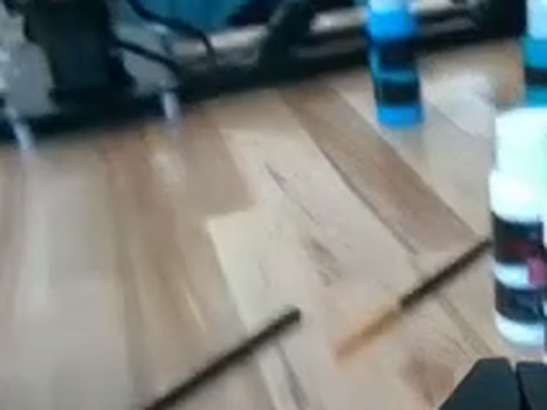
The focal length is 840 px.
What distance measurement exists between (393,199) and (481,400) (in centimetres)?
41.2

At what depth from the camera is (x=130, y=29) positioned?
721 mm

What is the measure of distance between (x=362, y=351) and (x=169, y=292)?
0.395ft

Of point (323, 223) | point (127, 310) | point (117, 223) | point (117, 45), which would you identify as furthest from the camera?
point (117, 45)

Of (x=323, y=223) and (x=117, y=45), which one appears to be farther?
(x=117, y=45)

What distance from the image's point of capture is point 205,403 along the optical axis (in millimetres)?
356

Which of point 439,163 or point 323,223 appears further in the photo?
point 439,163

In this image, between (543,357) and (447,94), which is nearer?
(543,357)

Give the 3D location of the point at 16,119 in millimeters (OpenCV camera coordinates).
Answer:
(-181, -60, 659)

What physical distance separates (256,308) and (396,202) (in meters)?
0.121

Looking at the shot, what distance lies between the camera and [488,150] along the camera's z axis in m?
0.532

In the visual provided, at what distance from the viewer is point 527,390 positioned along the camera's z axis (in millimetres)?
88

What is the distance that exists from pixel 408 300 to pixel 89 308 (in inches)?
6.42

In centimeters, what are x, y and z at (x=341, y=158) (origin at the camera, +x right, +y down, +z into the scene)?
(4.7, -3.0, 56.1)

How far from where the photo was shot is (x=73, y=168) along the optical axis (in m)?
0.612

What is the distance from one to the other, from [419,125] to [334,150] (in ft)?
0.223

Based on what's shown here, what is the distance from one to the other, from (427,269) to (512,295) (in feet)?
0.269

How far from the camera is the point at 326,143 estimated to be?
1.928 ft

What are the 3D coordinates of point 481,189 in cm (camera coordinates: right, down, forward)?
(12.3, -1.0, 48.5)

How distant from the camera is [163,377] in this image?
379mm

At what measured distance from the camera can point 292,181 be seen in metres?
0.539

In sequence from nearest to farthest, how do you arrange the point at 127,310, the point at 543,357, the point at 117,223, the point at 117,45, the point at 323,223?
the point at 543,357 < the point at 127,310 < the point at 323,223 < the point at 117,223 < the point at 117,45

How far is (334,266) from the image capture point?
43.8 centimetres
